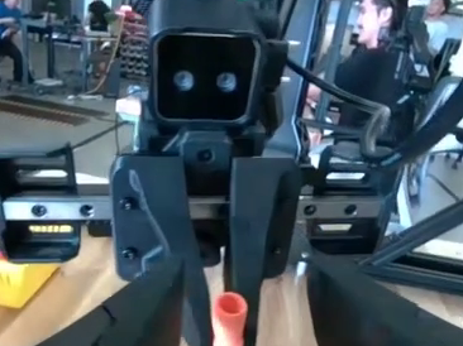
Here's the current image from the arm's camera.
The eraser sits 1 inch from the gripper's fingertips.
